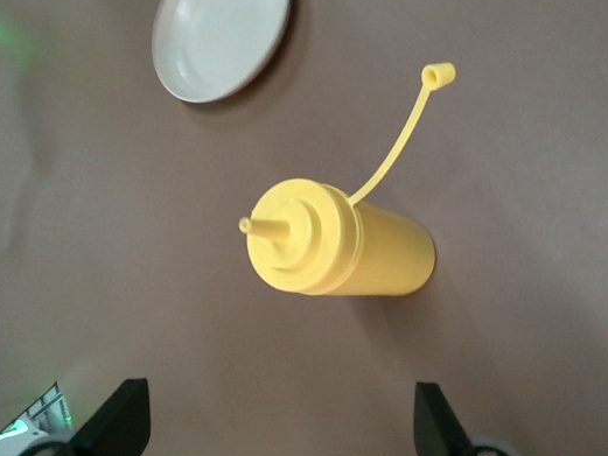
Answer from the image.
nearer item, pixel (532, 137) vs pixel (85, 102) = Pixel (532, 137)
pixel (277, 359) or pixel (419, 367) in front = Pixel (419, 367)
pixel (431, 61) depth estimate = 38cm
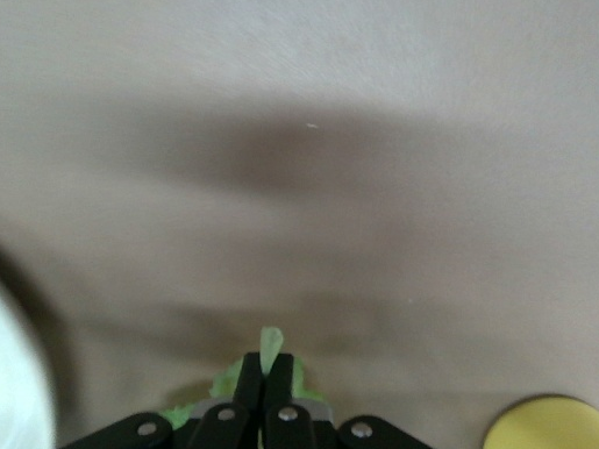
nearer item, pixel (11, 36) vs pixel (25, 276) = Pixel (11, 36)
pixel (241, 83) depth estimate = 18cm
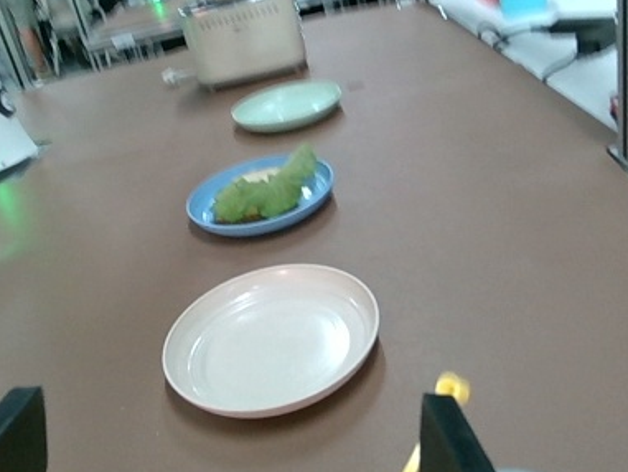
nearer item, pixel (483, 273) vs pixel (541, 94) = Pixel (483, 273)
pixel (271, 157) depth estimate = 91cm
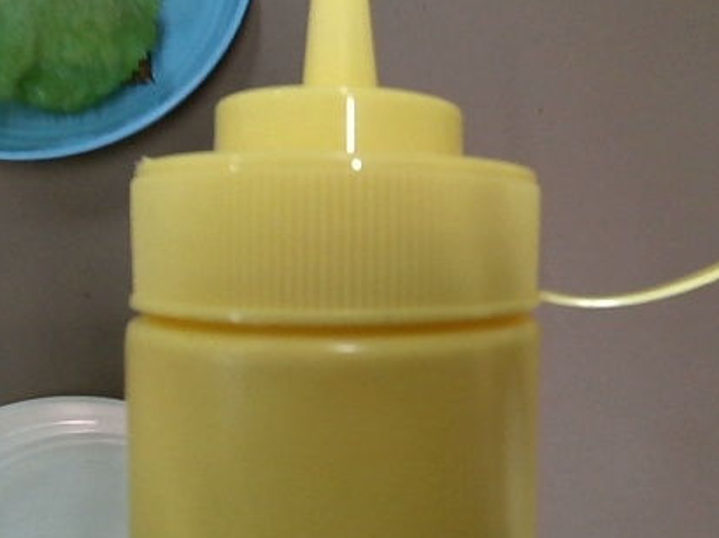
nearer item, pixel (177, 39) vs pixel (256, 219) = Pixel (256, 219)
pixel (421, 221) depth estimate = 8cm
